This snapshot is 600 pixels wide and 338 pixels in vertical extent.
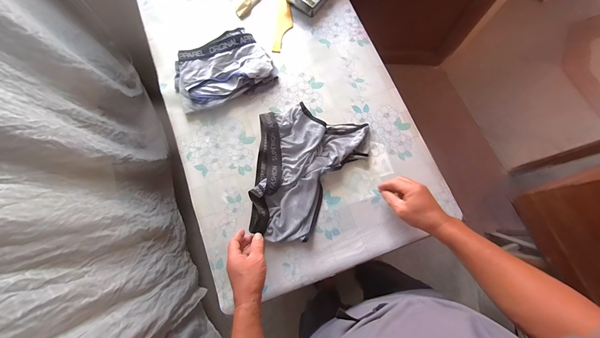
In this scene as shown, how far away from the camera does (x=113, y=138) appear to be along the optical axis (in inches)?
37.40

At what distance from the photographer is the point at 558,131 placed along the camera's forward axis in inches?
66.17

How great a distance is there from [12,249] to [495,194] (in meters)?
2.04

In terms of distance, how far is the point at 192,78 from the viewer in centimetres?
66.5

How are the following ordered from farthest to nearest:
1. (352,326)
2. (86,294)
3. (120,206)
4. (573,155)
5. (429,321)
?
1. (573,155)
2. (120,206)
3. (86,294)
4. (352,326)
5. (429,321)

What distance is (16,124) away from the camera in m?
0.56

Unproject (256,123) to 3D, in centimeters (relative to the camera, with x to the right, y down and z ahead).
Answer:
(-11.5, -11.8, 66.9)

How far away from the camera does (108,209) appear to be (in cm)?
76.4

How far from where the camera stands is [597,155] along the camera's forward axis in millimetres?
1115

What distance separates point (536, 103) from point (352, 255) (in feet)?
6.38

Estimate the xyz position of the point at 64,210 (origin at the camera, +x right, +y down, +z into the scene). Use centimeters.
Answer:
(-57.6, 10.2, 62.5)

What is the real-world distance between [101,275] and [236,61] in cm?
66.0

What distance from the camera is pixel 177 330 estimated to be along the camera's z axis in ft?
3.06

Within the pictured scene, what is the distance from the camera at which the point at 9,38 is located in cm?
65.1

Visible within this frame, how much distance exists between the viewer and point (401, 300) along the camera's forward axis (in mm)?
392

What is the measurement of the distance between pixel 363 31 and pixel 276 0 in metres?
0.28

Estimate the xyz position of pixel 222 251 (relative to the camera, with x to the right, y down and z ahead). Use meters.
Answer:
(-0.180, 0.192, 0.591)

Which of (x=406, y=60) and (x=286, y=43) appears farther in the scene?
(x=406, y=60)

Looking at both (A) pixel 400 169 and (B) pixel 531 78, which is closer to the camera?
(A) pixel 400 169

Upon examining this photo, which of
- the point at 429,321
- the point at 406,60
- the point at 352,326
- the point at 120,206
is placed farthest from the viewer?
the point at 406,60

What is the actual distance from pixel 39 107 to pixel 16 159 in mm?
187

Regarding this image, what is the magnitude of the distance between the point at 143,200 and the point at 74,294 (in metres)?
0.46
